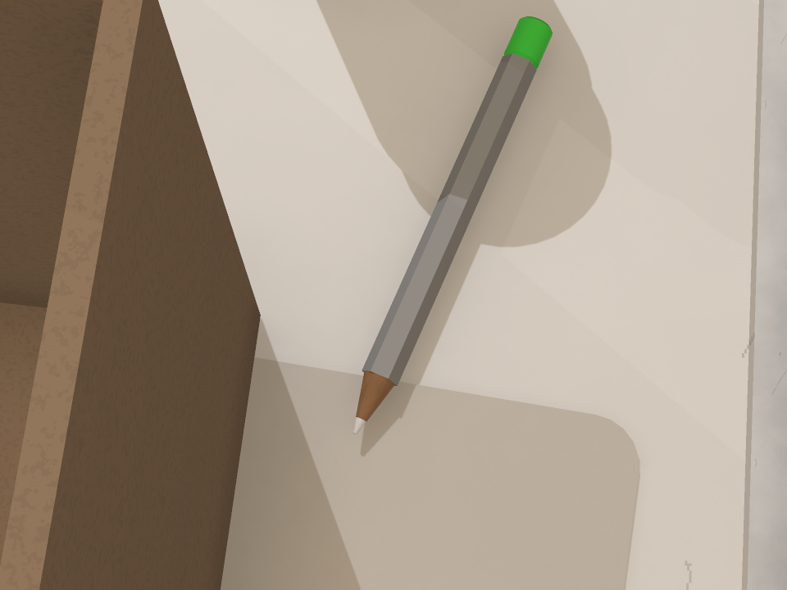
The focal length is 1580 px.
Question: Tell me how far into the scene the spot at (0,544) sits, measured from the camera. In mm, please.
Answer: 436 mm

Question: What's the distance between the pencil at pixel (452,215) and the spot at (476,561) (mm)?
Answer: 98 mm

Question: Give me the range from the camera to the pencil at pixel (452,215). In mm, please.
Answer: 453 mm

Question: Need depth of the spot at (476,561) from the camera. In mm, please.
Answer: 438 mm

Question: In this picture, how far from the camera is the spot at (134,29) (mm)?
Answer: 240 mm

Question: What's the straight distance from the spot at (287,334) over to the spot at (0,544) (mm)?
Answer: 99 mm

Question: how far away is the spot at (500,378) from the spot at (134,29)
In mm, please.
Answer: 232 mm

